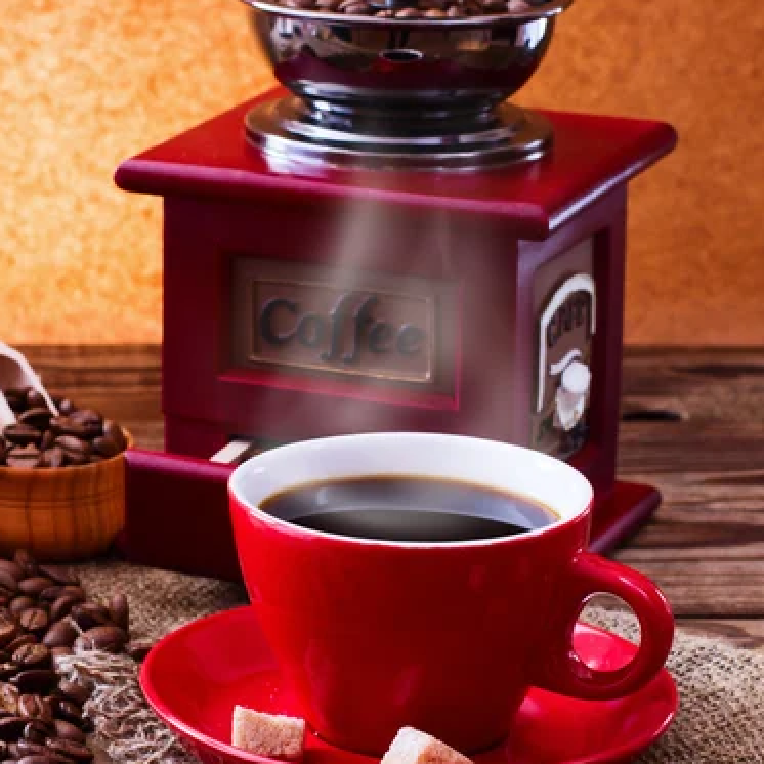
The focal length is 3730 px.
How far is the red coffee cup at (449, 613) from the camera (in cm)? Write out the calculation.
Opposite edges: (248, 599), (667, 599)
Actual size ≈ 11.0 cm
Size in pixels = 667 − 248 = 419 px
Distance = focal length × actual size ÷ size in pixels = 3730 × 11.0 ÷ 419 = 97.9 cm
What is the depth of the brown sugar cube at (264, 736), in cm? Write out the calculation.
Opposite edges: (231, 726), (305, 742)
Actual size ≈ 2.0 cm
Size in pixels = √((305 − 231)² + (742 − 726)²) = 76 px
Distance = focal length × actual size ÷ size in pixels = 3730 × 2.0 ÷ 76 = 98.2 cm
